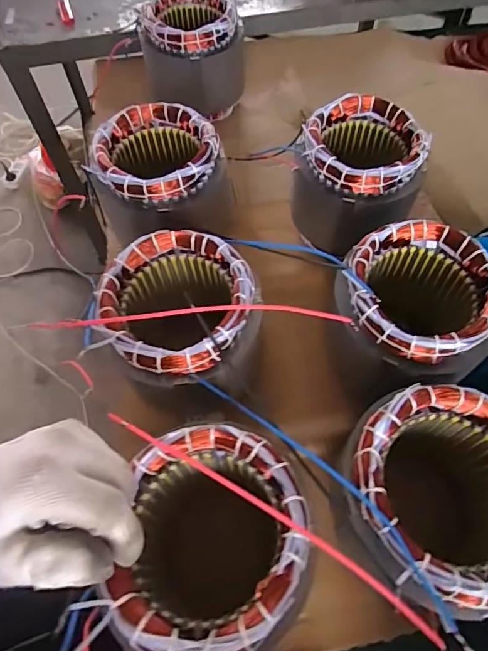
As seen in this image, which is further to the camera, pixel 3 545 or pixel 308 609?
pixel 308 609

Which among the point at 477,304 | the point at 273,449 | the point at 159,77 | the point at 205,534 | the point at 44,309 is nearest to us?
the point at 273,449

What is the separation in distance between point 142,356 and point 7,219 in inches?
64.58

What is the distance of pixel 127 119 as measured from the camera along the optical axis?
52.7cm

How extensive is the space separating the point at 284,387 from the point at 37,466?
30.3 cm

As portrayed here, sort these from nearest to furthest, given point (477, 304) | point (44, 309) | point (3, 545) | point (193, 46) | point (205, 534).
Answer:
point (3, 545), point (477, 304), point (205, 534), point (193, 46), point (44, 309)

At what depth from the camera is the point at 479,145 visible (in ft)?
2.23

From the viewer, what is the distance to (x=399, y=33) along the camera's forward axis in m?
0.91

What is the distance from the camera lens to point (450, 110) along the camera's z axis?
68.1 cm

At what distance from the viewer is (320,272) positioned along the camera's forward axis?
0.59 metres

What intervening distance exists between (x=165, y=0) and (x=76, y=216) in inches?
46.51

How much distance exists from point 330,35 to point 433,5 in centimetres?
24.2

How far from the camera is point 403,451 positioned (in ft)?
1.50

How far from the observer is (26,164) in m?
1.81

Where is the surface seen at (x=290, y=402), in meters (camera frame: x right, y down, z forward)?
(0.052, 0.082, 0.500)

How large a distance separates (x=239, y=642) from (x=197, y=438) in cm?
12.1

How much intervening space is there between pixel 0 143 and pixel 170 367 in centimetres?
197.5

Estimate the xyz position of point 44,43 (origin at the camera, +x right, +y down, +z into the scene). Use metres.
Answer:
(-0.364, -0.515, 0.782)

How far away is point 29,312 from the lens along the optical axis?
60.00 inches

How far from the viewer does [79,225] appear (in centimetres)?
172.1

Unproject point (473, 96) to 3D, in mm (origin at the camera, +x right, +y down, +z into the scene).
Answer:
(372, -370, 671)

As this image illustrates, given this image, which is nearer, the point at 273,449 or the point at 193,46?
the point at 273,449

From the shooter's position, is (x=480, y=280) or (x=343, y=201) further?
(x=343, y=201)
